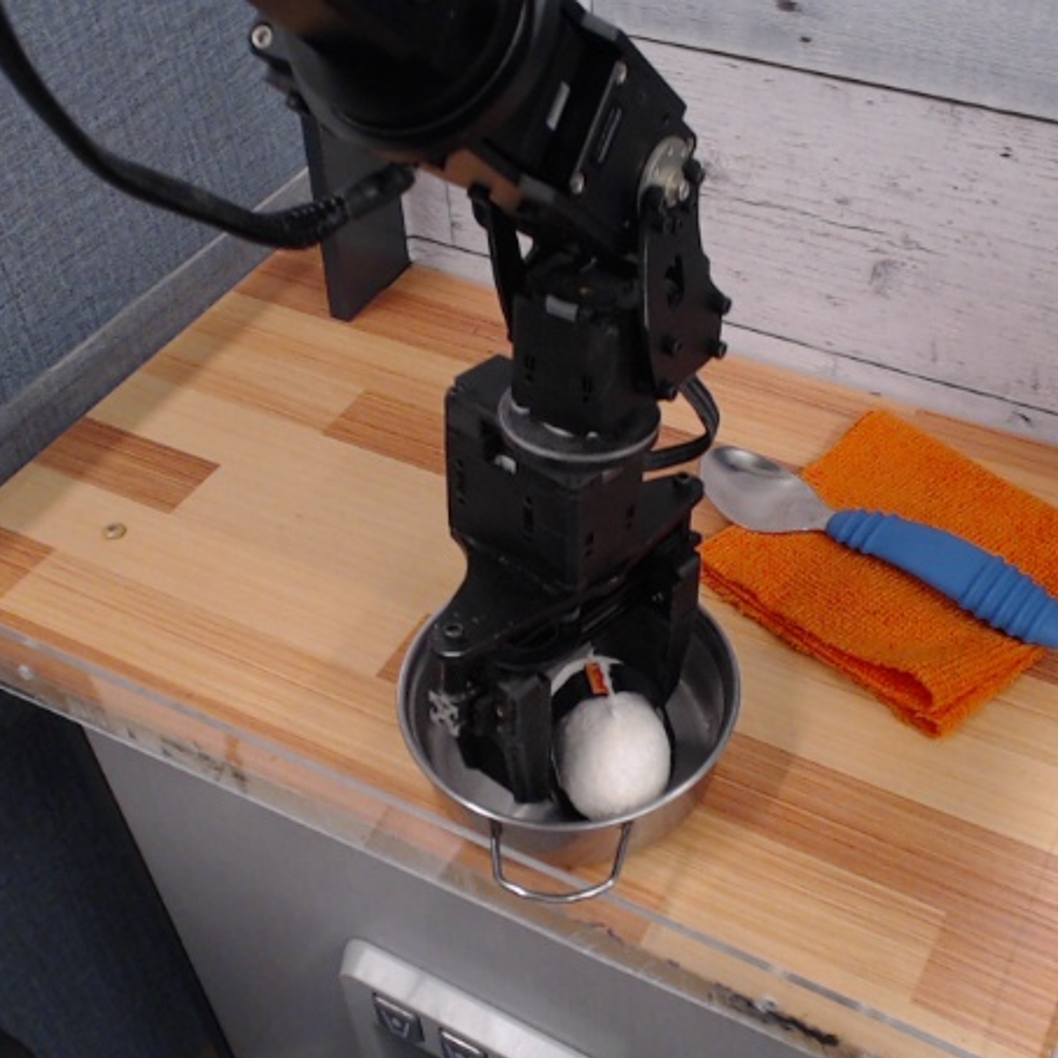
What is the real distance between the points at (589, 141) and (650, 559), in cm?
15.4
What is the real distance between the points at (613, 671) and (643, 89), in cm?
19.7
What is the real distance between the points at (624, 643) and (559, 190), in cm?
18.0
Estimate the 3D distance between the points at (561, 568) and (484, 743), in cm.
6.2
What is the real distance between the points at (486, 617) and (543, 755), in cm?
4.7
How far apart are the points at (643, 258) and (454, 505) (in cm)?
10.3
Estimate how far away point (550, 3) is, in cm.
23.6
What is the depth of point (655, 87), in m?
0.292
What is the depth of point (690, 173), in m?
0.310
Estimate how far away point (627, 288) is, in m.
0.330
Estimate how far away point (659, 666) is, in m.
0.419
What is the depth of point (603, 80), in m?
0.276
